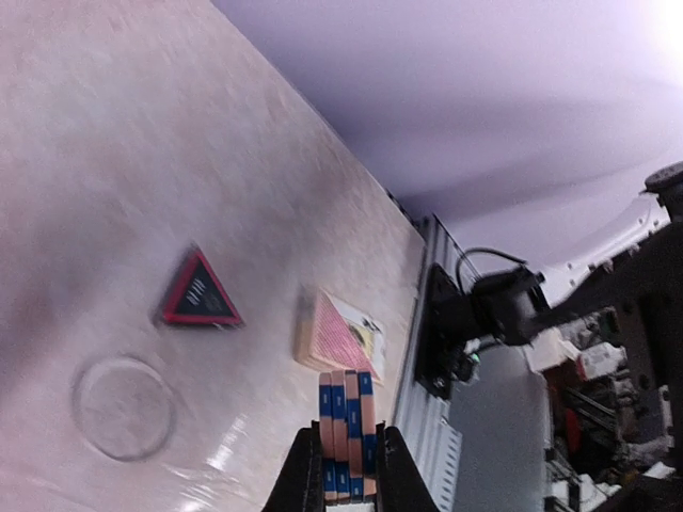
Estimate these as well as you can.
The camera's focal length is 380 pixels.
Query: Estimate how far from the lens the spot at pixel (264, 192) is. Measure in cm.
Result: approximately 34.7 cm
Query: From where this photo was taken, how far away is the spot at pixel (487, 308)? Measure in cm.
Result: approximately 42.2 cm
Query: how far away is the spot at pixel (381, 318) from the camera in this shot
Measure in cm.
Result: approximately 41.1 cm
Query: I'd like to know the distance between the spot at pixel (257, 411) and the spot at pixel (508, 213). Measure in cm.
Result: approximately 50.4 cm
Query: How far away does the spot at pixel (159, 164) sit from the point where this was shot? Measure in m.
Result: approximately 0.269 m
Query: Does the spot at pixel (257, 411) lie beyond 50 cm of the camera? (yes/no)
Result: no
